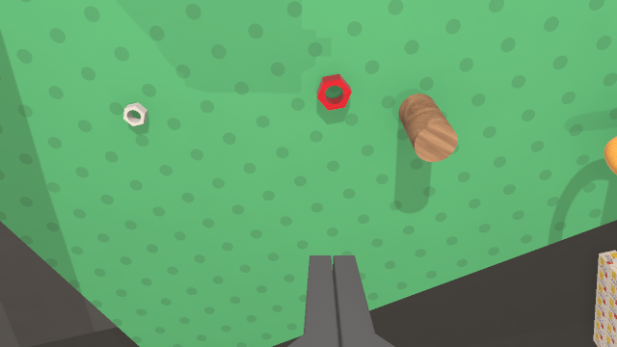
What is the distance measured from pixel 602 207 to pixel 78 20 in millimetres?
390

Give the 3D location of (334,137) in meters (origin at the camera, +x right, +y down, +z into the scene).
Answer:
(0.018, -0.025, 0.308)

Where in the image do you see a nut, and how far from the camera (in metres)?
[337, 100], 0.288 metres

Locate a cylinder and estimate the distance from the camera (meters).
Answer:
(427,128), 0.253 meters

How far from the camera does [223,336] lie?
411 millimetres

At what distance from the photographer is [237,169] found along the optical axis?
320mm

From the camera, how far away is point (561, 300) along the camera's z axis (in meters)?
1.665

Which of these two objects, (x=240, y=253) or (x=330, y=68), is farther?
(x=240, y=253)

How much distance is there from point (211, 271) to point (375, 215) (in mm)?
143

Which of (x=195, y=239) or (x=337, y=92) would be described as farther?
(x=195, y=239)

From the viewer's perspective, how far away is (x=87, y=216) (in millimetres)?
339

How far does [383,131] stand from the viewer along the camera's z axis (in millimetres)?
306

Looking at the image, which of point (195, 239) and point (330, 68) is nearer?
point (330, 68)

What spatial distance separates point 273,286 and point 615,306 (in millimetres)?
1610

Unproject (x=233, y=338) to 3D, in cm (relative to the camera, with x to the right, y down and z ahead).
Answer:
(-6.9, 15.3, 41.3)

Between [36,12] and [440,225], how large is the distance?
1.014ft

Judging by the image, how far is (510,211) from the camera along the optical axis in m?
0.343

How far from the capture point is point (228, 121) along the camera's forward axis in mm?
301

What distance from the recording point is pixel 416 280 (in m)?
0.379
